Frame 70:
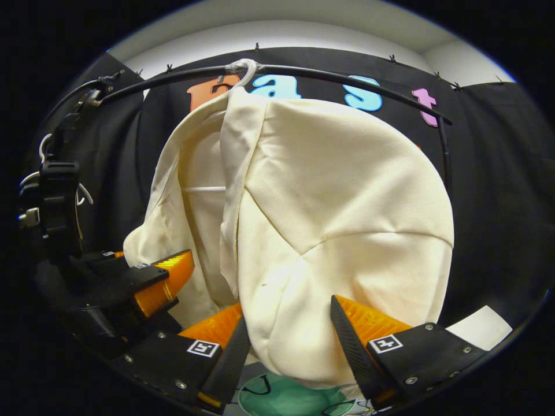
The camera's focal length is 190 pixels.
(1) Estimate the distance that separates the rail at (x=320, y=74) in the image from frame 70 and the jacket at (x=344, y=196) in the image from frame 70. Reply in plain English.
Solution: Just about 217 mm.
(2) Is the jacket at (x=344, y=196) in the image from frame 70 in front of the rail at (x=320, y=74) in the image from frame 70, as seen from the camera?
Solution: Yes
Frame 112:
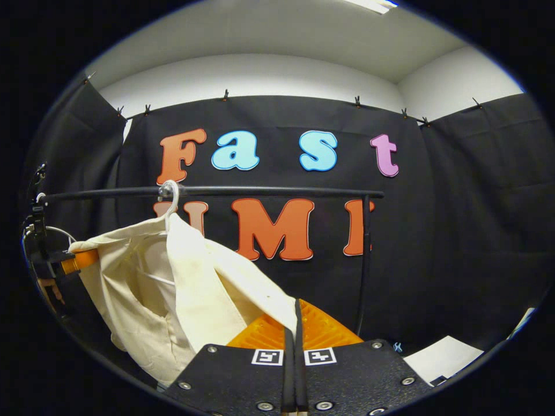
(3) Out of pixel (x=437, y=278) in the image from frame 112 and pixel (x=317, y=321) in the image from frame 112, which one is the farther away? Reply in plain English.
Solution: Pixel (x=437, y=278) in the image from frame 112 is more distant.
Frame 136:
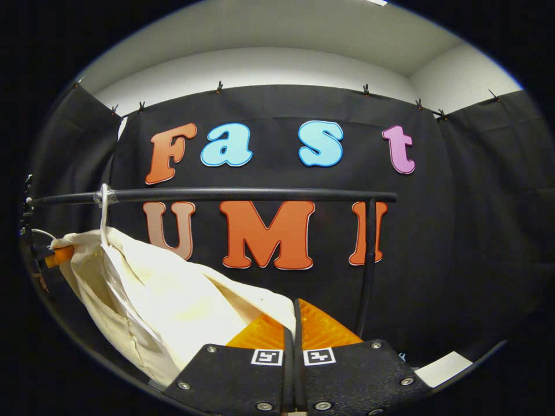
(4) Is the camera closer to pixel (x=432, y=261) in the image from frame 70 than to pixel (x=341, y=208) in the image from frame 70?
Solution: Yes
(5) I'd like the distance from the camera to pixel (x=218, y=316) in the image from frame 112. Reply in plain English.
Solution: Approximately 128 mm.
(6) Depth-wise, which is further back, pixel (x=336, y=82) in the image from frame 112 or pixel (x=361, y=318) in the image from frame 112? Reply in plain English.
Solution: Pixel (x=336, y=82) in the image from frame 112 is further.
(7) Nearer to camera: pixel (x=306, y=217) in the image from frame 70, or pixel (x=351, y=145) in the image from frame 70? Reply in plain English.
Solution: The closer one is pixel (x=351, y=145) in the image from frame 70.
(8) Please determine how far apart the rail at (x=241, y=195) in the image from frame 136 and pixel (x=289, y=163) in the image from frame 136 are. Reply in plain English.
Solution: 580 mm or so.
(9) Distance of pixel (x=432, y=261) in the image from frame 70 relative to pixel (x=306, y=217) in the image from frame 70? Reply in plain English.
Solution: My estimate is 113 mm.
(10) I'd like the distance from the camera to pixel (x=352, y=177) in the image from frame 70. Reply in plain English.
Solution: 133 mm from the camera.
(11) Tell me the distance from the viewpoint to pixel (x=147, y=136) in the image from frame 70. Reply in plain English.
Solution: 741 mm.
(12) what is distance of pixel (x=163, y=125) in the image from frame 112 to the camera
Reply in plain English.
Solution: Approximately 882 mm.
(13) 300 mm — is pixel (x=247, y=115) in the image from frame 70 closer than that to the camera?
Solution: Yes
